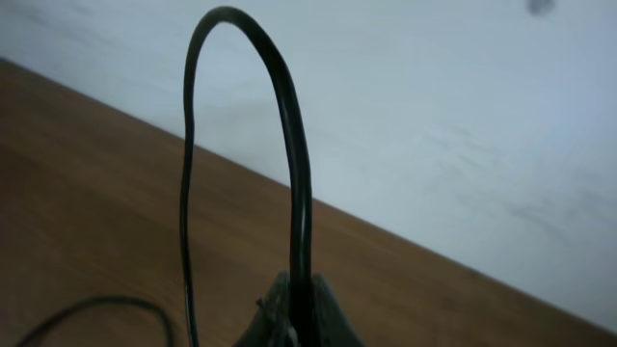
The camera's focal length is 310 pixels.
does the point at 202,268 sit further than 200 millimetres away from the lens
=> Yes
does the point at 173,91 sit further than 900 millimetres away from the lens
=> No
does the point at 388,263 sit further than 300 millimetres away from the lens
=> Yes
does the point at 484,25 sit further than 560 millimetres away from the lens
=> No
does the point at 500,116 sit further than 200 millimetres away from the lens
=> Yes
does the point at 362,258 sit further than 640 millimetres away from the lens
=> No
